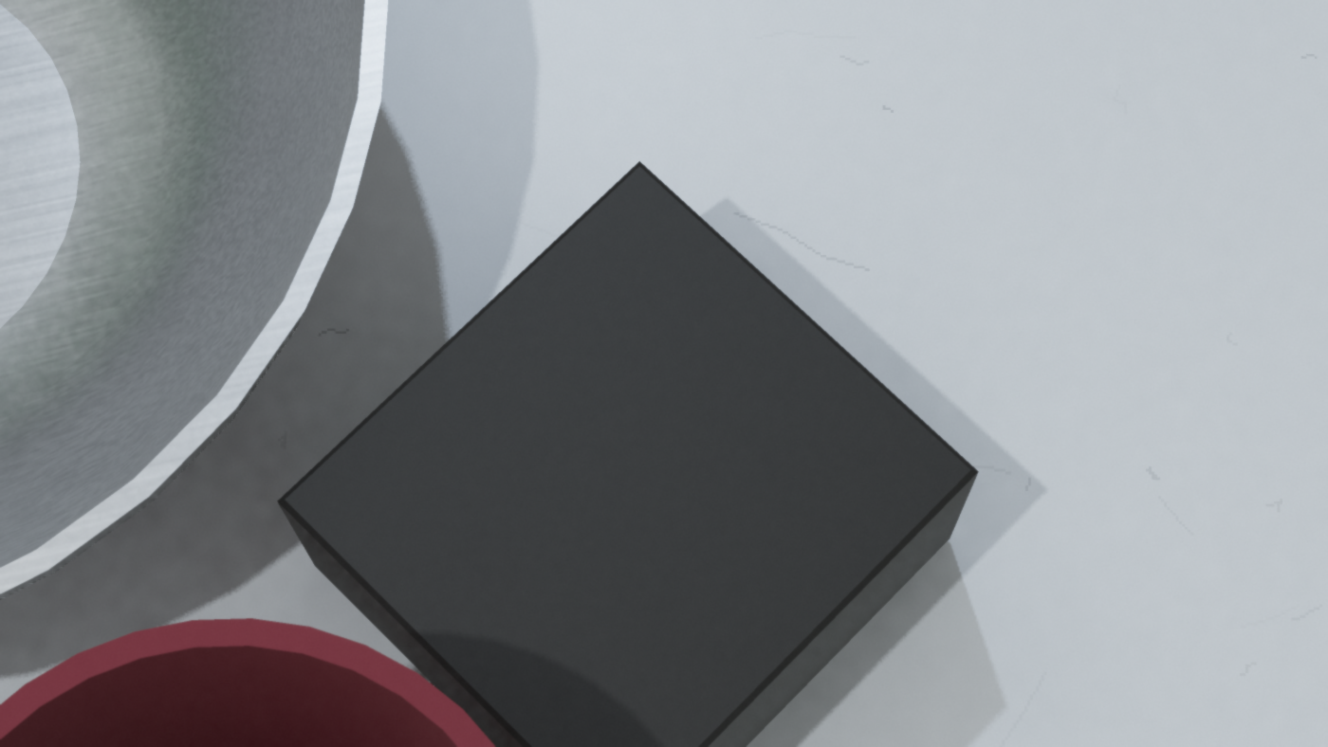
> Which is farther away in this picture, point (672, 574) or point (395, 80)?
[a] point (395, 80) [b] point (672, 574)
[a] point (395, 80)
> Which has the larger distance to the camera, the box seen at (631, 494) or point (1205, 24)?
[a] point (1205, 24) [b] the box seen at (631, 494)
[a] point (1205, 24)
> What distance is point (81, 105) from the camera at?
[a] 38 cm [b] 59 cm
[a] 38 cm
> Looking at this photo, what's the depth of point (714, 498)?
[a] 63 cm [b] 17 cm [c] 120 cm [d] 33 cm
[d] 33 cm
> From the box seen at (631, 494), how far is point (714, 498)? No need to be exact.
1 cm
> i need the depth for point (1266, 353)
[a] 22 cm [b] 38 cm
[b] 38 cm
